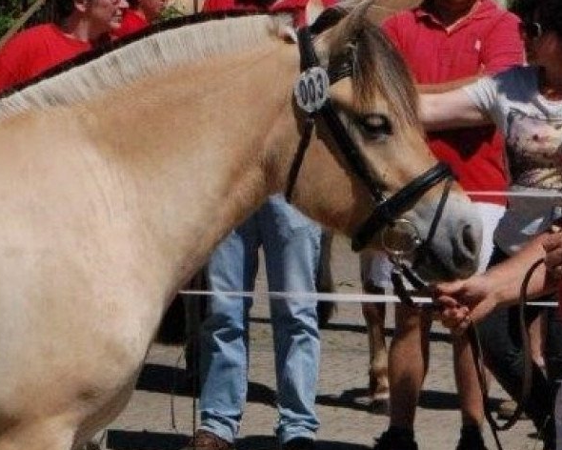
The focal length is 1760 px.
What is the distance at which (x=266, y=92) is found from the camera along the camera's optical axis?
5121mm

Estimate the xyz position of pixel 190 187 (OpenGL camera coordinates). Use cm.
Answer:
(-26, 11, -506)

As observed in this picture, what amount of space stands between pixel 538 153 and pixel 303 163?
6.46ft

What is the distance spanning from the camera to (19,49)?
6954mm

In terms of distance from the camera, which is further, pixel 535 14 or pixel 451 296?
pixel 535 14

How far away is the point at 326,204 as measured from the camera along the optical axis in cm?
519

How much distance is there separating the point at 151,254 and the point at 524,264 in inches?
43.9

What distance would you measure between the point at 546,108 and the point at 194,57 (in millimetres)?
2119

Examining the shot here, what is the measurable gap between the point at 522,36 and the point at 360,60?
78.5 inches

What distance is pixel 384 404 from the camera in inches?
347

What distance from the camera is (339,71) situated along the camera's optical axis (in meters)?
5.10

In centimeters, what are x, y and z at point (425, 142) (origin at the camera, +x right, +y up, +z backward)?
(43, 25, -527)

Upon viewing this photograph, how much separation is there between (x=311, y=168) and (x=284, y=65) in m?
0.31

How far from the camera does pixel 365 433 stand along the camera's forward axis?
8.37 meters

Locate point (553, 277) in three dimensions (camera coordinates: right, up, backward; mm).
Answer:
(779, -151, -5027)

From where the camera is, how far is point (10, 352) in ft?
15.2

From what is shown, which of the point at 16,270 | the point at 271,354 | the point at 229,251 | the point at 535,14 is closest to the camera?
the point at 16,270

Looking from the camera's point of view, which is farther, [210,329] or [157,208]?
[210,329]

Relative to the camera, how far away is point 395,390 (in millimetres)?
7496

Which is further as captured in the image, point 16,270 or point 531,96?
point 531,96

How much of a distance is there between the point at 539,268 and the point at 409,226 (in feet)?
1.34

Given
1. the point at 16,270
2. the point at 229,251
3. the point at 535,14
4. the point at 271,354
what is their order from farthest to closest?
the point at 271,354
the point at 229,251
the point at 535,14
the point at 16,270

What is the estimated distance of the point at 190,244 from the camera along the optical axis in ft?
16.7
